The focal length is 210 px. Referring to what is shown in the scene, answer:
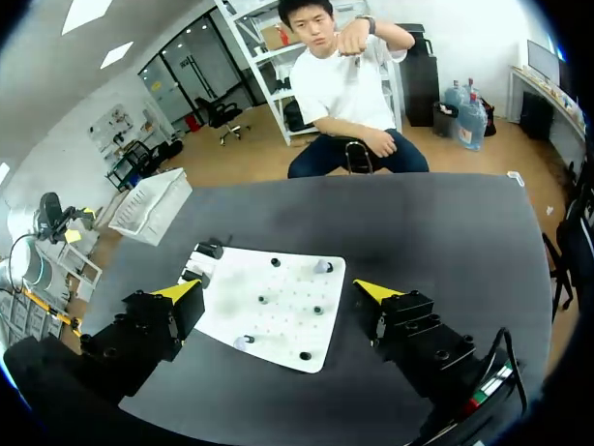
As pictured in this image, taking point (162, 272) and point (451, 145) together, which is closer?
point (162, 272)

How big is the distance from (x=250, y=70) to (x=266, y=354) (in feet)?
13.555

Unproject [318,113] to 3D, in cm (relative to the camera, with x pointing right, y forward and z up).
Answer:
(9.9, 78.9, 46.7)

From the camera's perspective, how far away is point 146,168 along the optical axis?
263.7 cm

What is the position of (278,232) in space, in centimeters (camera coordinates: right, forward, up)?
(-3.3, 35.5, -1.7)

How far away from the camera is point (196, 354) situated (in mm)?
247

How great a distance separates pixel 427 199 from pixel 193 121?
4921mm

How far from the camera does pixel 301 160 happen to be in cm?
90.8

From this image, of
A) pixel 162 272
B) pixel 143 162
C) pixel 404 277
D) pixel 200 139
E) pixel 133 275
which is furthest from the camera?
pixel 200 139

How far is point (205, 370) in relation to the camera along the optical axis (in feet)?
0.744

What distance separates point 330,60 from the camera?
616 mm

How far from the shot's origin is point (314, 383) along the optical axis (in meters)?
0.187

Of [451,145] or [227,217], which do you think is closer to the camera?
[227,217]

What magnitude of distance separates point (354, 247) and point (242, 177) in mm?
1865

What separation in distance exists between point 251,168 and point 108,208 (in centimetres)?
289.7

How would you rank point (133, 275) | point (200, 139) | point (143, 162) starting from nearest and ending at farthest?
point (133, 275)
point (143, 162)
point (200, 139)

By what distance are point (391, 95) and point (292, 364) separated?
6.232 ft

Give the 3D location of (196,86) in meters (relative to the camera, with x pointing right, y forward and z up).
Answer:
(-2.080, 3.238, 2.880)

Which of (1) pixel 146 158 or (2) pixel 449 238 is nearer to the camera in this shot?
(2) pixel 449 238

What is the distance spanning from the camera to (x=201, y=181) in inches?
88.84

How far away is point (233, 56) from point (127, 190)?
3102 mm

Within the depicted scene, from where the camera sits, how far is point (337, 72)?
65.1cm

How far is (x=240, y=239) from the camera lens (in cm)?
37.5
